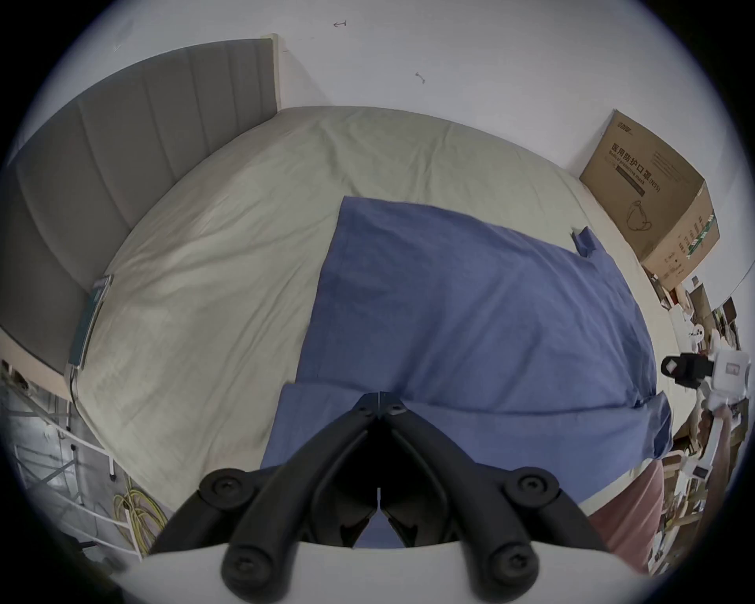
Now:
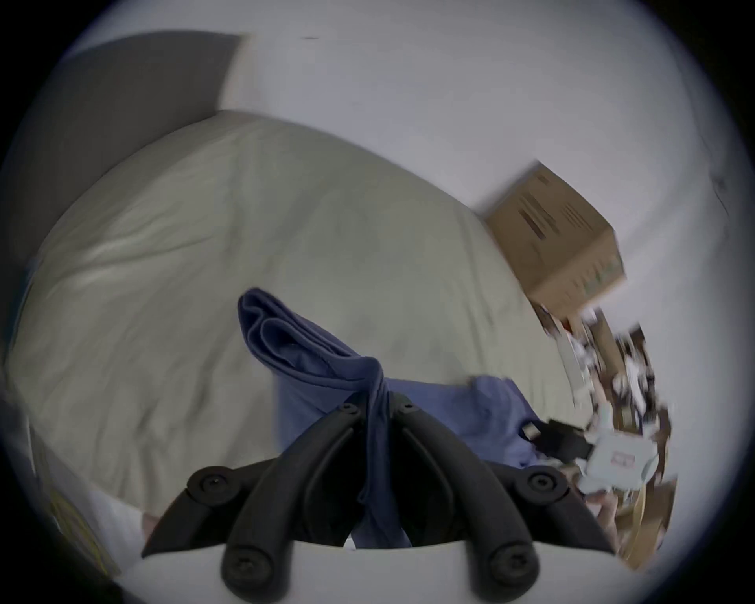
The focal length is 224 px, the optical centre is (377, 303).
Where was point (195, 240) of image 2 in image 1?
[306, 222]
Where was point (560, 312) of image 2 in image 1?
[669, 281]
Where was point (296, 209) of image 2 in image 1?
[415, 179]
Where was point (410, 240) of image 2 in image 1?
[536, 206]
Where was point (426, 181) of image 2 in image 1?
[516, 146]
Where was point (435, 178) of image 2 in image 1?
[525, 141]
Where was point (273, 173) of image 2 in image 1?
[370, 148]
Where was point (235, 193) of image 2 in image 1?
[338, 171]
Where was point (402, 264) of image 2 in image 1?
[541, 232]
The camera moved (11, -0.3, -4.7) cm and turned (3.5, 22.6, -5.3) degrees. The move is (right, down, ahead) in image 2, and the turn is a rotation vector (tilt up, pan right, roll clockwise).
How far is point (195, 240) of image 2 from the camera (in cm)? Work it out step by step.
In image 1: (306, 222)
Lens distortion: too large to triangulate
Depth by eye ~ 27.1 cm
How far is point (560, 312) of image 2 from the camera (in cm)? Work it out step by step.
In image 1: (669, 281)
Lens distortion: too large to triangulate
Depth by eye ~ 90.6 cm
